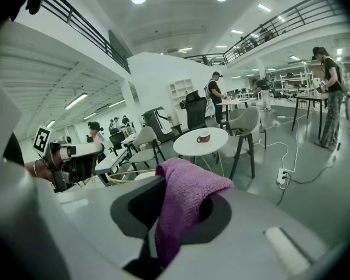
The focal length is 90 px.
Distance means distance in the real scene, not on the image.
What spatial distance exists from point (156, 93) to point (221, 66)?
3816 mm

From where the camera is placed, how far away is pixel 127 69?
328.8cm

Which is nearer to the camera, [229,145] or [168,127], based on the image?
[229,145]

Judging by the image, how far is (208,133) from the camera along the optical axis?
0.792m

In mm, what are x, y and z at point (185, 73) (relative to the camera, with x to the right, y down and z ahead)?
(490, -3082, 3599)

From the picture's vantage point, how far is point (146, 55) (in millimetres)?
3193

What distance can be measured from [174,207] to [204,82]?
15.940 ft

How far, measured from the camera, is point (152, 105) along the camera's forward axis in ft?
12.624

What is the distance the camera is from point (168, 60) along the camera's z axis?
336.0cm

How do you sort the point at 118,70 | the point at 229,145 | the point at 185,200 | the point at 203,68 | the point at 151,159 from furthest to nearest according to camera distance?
the point at 203,68 → the point at 118,70 → the point at 151,159 → the point at 229,145 → the point at 185,200

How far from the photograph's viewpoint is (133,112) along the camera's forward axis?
3168mm

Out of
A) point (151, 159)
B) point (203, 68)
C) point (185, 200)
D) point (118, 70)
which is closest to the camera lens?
point (185, 200)

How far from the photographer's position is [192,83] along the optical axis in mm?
3759

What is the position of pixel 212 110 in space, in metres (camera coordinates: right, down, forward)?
(1.866, -1.460, 4.204)

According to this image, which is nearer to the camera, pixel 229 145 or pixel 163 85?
pixel 229 145

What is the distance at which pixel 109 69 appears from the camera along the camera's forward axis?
1.893 meters

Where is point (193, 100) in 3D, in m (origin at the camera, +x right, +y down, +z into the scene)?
(0.371, -0.773, 1.676)

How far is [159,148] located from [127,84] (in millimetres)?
3068

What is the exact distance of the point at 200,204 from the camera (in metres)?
0.069

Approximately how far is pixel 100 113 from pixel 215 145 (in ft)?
17.778

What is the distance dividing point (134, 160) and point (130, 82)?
11.638 feet

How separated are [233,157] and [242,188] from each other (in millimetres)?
491

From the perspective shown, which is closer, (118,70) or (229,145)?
(229,145)
